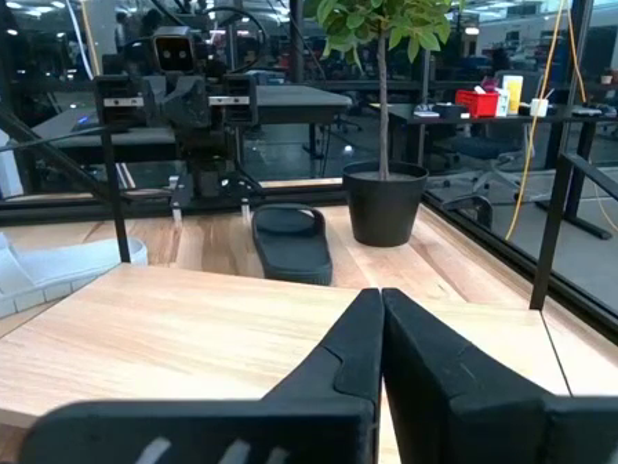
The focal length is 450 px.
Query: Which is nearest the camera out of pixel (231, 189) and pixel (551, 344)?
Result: pixel (551, 344)
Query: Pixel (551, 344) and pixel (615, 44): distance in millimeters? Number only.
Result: 4847
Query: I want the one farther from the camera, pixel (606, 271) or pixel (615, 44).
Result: pixel (615, 44)
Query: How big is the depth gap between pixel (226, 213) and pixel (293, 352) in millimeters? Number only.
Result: 432
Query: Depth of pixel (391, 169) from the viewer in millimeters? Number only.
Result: 661
